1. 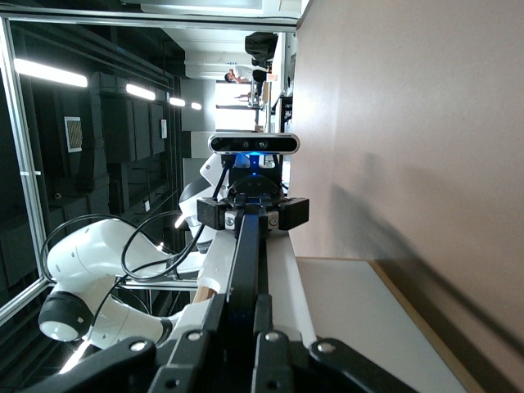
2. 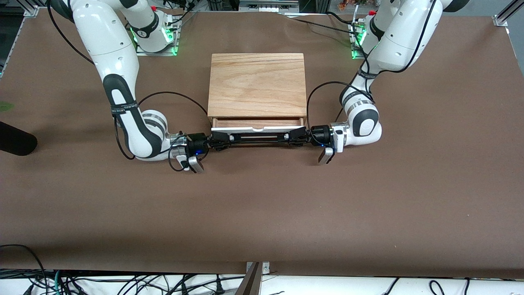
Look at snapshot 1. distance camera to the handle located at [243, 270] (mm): 168
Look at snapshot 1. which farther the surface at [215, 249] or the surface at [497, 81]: surface at [215, 249]
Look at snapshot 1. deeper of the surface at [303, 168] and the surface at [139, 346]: surface at [303, 168]
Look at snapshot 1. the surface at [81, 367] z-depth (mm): 101
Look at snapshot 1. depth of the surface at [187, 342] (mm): 114
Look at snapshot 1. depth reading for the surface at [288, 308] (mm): 187
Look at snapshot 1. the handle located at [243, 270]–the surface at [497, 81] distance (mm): 196
